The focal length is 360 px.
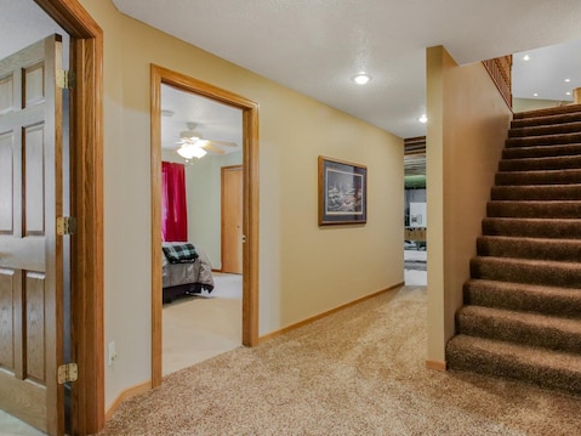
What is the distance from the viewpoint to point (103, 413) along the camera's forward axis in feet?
6.67

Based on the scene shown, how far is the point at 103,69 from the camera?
2.08 meters

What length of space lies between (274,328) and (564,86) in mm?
8884

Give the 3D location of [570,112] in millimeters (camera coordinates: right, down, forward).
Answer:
(3699, -1393, 4409)

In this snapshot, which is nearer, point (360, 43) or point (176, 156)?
point (360, 43)

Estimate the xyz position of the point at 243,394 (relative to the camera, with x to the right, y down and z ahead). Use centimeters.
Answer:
(-29, 111, 233)

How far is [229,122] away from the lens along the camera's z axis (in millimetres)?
5007

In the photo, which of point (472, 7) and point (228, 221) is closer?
point (472, 7)

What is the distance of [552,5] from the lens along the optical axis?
1.96m

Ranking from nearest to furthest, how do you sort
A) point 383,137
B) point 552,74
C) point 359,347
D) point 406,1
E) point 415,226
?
1. point 406,1
2. point 359,347
3. point 383,137
4. point 552,74
5. point 415,226

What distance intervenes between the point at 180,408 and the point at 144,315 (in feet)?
2.00

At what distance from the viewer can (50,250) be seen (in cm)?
192

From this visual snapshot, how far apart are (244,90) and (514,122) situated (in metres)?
3.86

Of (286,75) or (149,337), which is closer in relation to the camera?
(149,337)

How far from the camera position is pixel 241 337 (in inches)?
131

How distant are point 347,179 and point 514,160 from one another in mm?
1997

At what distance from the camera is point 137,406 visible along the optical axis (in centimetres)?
223

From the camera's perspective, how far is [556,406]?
6.50 ft

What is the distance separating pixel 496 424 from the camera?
72.6 inches

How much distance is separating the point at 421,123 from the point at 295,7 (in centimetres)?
291

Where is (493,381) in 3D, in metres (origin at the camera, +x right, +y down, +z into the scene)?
(1.37, 1.11, 2.31)

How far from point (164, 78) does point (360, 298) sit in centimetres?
328

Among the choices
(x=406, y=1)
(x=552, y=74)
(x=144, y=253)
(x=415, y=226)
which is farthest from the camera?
(x=415, y=226)
